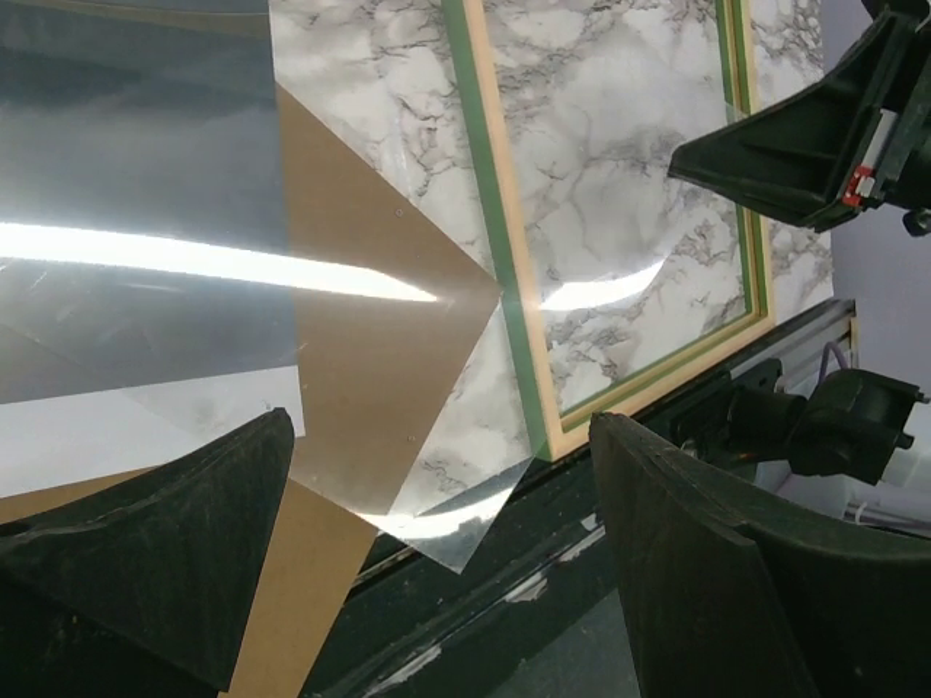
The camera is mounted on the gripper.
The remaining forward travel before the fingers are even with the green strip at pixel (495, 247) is 21.1 centimetres.
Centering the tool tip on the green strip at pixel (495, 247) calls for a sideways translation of 2.3 centimetres right.
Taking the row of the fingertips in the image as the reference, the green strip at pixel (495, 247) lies above it.
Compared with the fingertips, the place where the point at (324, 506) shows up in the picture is lower.
